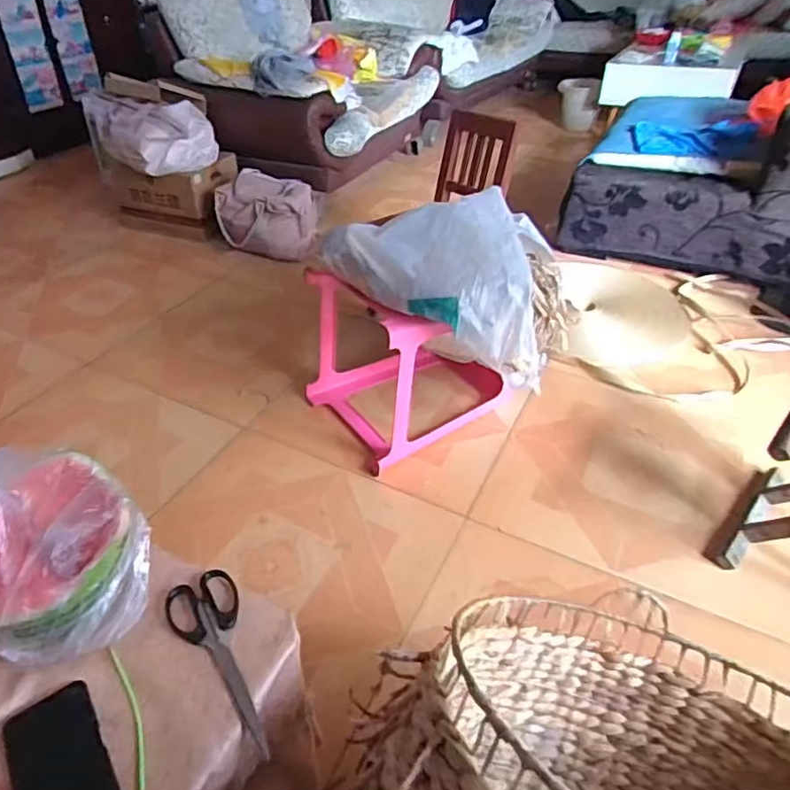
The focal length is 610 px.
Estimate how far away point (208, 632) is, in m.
0.606
